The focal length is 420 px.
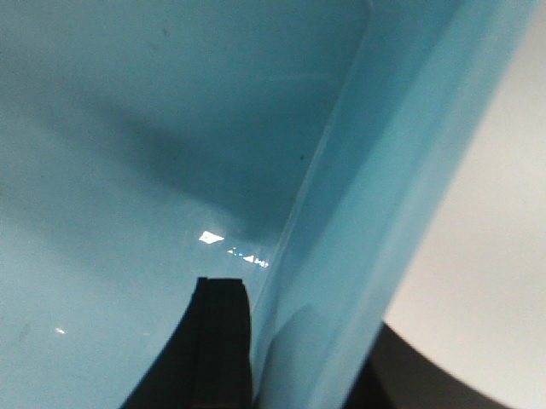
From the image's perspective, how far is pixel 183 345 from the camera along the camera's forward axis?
0.083 metres

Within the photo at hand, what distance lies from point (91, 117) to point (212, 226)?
0.179 feet

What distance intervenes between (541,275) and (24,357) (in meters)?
0.207

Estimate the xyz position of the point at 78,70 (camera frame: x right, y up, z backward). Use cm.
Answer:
(-6.2, 3.9, -13.6)

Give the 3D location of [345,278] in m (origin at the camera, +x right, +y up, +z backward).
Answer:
(0.016, -0.019, -0.091)

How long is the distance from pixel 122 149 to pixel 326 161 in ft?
0.226

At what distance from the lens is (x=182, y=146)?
0.473 feet

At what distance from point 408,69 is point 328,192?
41mm

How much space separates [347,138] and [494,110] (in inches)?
2.16

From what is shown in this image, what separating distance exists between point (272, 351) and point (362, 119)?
0.227 ft

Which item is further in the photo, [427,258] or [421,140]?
[427,258]

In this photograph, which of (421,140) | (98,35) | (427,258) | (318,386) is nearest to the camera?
(318,386)

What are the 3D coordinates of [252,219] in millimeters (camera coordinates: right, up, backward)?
(-7, -10, -151)

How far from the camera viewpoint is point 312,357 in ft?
0.242

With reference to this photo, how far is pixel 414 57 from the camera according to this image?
4.38 inches

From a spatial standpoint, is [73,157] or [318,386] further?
[73,157]

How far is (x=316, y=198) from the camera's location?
136 mm

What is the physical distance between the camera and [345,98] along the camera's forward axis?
139 mm

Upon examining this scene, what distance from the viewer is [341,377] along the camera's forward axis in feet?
0.229

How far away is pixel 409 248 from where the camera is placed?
151 mm

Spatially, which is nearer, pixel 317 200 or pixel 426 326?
pixel 317 200

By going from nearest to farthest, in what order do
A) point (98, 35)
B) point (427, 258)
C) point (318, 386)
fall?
point (318, 386)
point (98, 35)
point (427, 258)

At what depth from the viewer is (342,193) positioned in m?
0.121
